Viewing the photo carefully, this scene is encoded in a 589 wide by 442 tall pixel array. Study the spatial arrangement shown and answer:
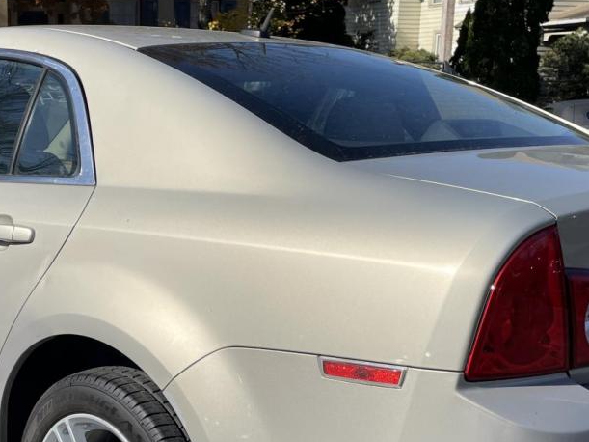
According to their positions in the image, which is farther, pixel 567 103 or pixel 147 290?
pixel 567 103

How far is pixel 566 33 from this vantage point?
36.7 m

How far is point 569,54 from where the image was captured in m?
33.1

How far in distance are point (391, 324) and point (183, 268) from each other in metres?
0.55

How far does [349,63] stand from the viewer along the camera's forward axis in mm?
3545

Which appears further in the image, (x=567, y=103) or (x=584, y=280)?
(x=567, y=103)

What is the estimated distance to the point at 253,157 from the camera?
104 inches

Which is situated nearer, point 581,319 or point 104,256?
point 581,319

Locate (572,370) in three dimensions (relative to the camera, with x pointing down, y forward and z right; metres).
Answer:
(0.31, 2.29, 0.56)

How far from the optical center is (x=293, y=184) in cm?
252

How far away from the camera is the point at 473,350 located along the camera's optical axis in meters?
2.17

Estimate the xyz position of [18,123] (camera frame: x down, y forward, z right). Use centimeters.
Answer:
(-29, 322, -82)

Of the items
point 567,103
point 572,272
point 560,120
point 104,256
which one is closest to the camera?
point 572,272

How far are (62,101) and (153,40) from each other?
39cm

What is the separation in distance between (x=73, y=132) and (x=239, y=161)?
63 centimetres

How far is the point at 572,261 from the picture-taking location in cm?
229

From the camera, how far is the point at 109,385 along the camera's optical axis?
2.61m

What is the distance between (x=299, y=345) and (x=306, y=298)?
0.10 metres

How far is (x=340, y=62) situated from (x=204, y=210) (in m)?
1.11

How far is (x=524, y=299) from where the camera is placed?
2216mm

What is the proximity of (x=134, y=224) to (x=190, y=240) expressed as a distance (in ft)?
0.69

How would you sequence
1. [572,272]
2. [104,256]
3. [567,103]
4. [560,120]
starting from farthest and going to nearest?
1. [567,103]
2. [560,120]
3. [104,256]
4. [572,272]

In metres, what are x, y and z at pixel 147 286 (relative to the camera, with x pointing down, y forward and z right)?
(0.16, 2.58, -0.35)
